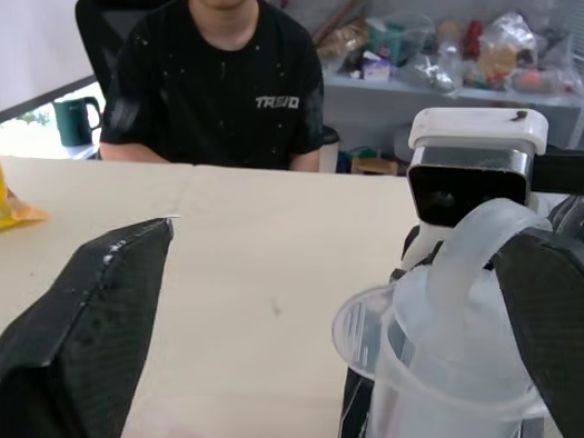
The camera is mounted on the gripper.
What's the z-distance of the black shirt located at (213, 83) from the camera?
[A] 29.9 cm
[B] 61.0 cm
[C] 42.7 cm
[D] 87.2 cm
[D]
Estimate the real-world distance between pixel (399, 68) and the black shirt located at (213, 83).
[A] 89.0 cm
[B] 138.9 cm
[A]
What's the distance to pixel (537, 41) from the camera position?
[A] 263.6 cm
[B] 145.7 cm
[B]
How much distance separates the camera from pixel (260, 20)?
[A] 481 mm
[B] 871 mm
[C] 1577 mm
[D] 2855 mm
[B]
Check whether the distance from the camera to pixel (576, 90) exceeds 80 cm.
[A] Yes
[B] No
[A]
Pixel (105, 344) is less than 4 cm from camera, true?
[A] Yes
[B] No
[B]
